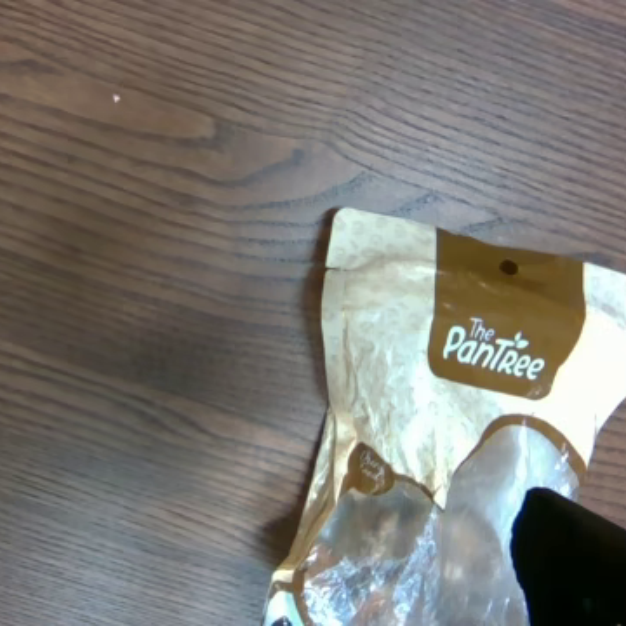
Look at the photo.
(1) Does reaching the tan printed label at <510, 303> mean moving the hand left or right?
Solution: Right.
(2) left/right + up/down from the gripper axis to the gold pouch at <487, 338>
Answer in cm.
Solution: 10.1 cm right, 3.6 cm down.
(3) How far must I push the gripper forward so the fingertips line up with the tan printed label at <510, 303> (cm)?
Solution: 13.7 cm.
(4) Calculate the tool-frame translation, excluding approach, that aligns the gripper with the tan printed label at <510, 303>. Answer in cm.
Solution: 11.1 cm right, 2.4 cm down.
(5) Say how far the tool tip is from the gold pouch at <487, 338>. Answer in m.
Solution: 0.169 m.
